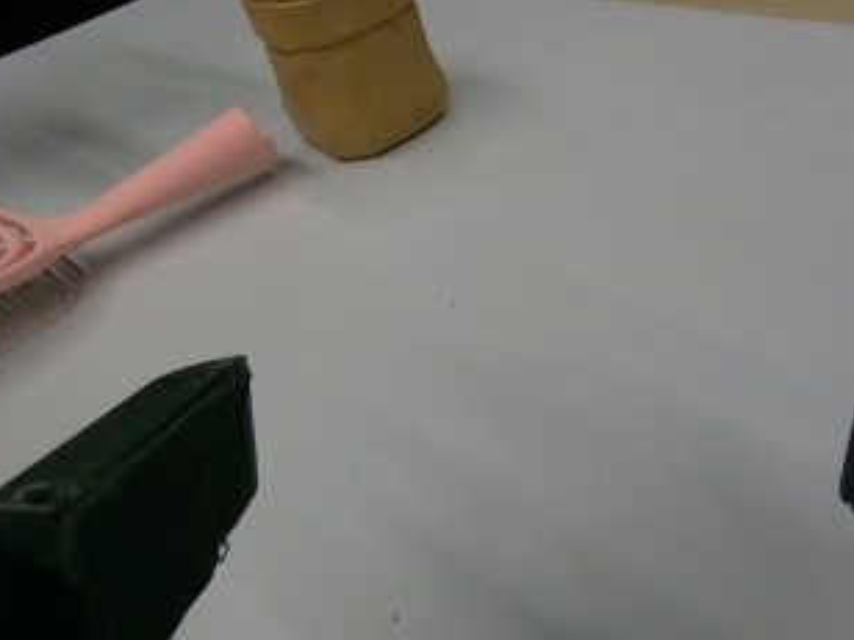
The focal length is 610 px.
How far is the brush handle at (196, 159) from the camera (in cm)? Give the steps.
Physical size: about 8.6 cm
Endpoints: (82, 208), (261, 133)
Size in pixels = sqrt((261 - 82)^2 + (208 - 133)^2) = 194 px
Distance = focal length * physical size / size in pixels = 610 * 8.6 / 194 = 27.0 cm
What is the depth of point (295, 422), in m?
0.20
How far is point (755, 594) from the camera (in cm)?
14.2
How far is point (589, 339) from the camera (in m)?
0.20
